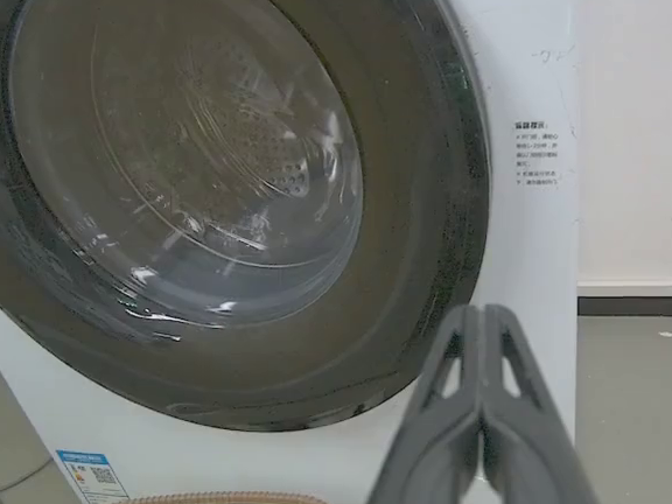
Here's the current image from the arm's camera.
Estimate depth: the surface at (600, 411). [centimetres]
78.7
Estimate depth: the surface at (202, 183). [centimetres]
56.5
Estimate depth: the surface at (29, 355). [centimetres]
67.8
